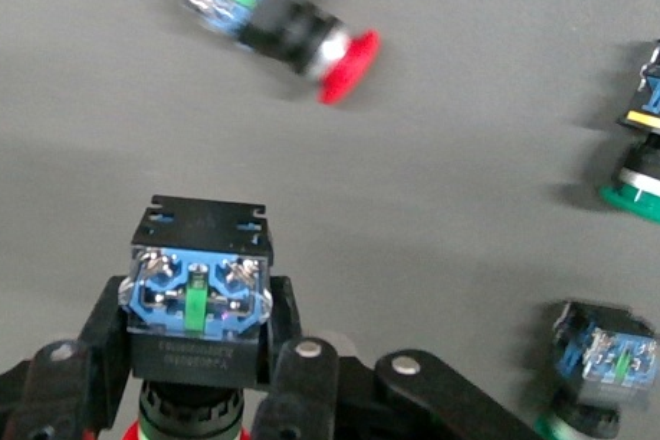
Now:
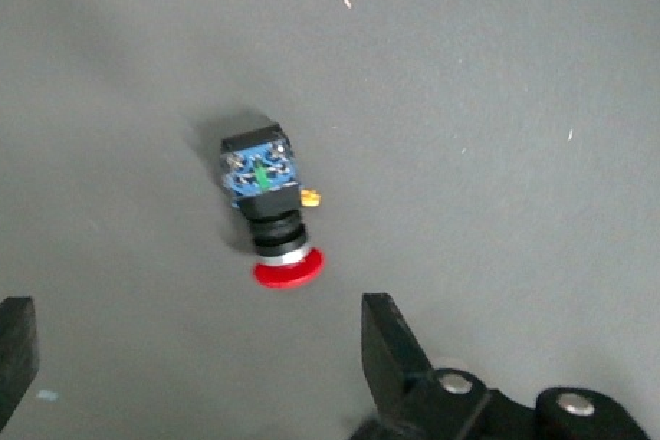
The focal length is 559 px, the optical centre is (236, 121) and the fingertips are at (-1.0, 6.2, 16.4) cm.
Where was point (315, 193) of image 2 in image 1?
out of view
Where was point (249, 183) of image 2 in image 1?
[234, 11]
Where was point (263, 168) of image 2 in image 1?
out of view
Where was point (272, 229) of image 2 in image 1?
[288, 36]
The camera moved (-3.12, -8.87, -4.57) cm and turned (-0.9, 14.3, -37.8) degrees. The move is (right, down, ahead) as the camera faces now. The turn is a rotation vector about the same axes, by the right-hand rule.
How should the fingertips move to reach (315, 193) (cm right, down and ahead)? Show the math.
Same point in image 1: out of view, so can't triangulate
Depth ≈ 28.4 cm
Right of the camera = (x - centre x) × depth / focal length = (315 - 236) × 28.4 / 559 = 4.0 cm
Down from the camera = (y - centre y) × depth / focal length = (193 - 121) × 28.4 / 559 = 3.7 cm
From the fingertips = (right, down, depth) - fingertips = (4.0, 3.7, 28.4) - (-1.0, 6.2, 16.4) = (5.0, -2.5, 12.0) cm
Would closing now pinch that exact spot? no
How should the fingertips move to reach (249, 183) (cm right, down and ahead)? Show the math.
Same point in image 1: (234, 11)
Lens distortion: small
Corrected for the turn = (234, 11) rotated by (0.9, -14.3, 37.8) degrees = (175, -22)
Parallax in y = -22 - 183 = -205 px
Pixels from centre = -22 - 121 = -143 px
Depth = (focal length × move down - pixels from centre × move ahead) / parallax = (559 × (-8.87) - (-143) × (-4.57)) / (-205) = (-4958.33 - 653.51) / (-205) = -5611.84 / (-205) = 27.4 cm
Right of the camera = (x - centre x) × depth / focal length = (249 - 236) × 27.4 / 559 = 0.6 cm
Down from the camera = (y - centre y) × depth / focal length = (183 - 121) × 27.4 / 559 = 3.0 cm
From the fingertips = (right, down, depth) - fingertips = (0.6, 3.0, 27.4) - (-1.0, 6.2, 16.4) = (1.6, -3.2, 11.0) cm
Would closing now pinch that exact spot? no
